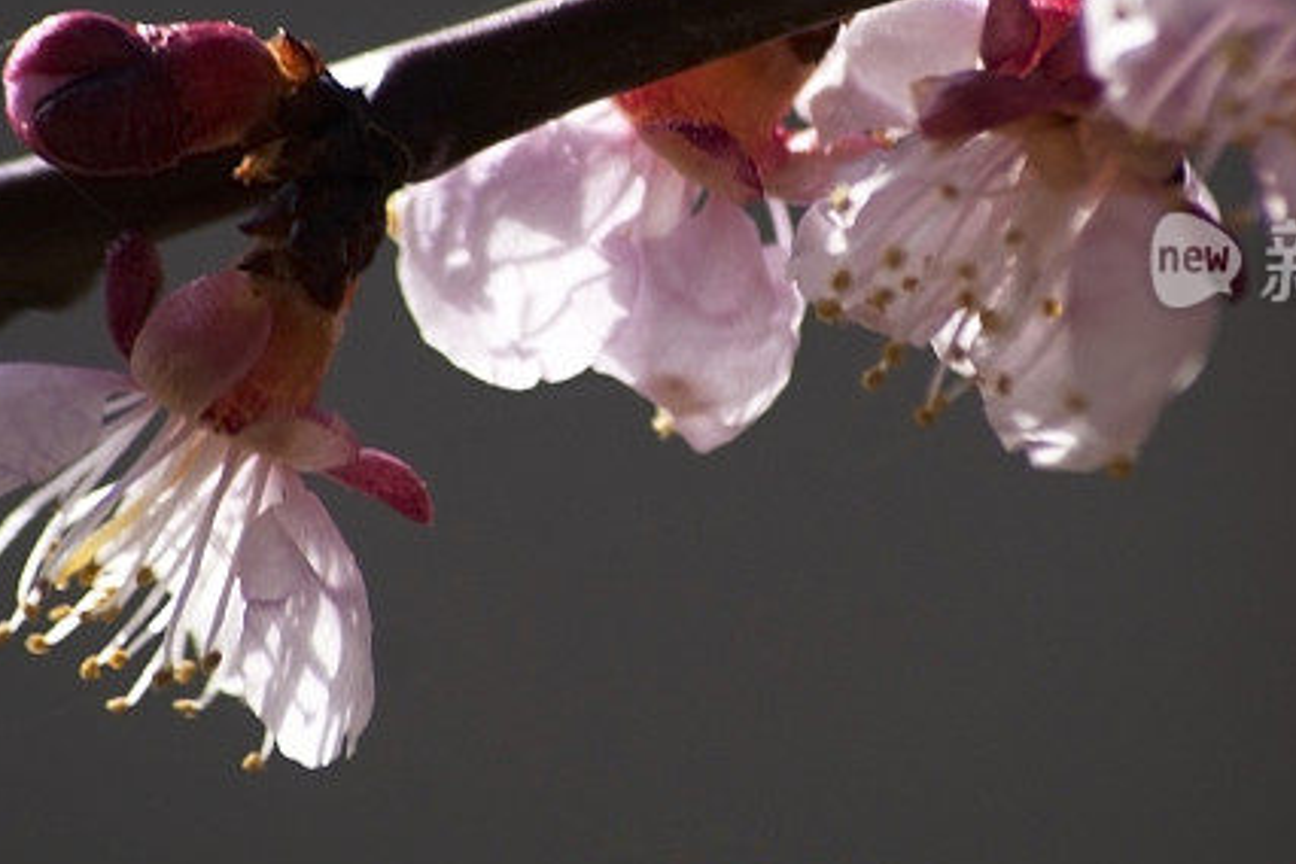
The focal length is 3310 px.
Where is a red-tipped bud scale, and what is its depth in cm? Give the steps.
Pixel: (138, 89)
Endpoints: (7, 95), (290, 83)
Apparent size = √((290 - 7)² + (95 - 83)²) = 283 px
True size ≈ 1.1 cm
Distance = focal length × true size / apparent size = 3310 × 1.1 / 283 = 12.9 cm
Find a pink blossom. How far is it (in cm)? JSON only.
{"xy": [165, 509], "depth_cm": 15.0}
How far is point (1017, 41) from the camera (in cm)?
13.6
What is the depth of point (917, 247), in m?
0.144
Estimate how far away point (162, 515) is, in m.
0.150
